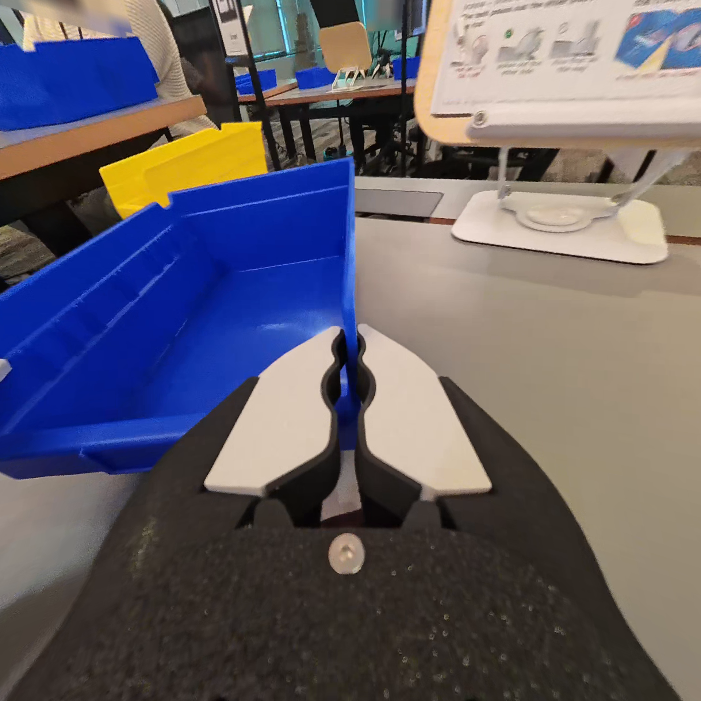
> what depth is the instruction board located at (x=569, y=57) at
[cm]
24.8 cm.
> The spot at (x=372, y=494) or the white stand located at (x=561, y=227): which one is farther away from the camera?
The white stand located at (x=561, y=227).
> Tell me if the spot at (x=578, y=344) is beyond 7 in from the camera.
Yes.
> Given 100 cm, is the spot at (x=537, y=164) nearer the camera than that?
No.
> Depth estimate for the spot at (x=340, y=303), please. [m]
0.281 m.
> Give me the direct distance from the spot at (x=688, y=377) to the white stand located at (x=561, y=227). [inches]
8.9 in.
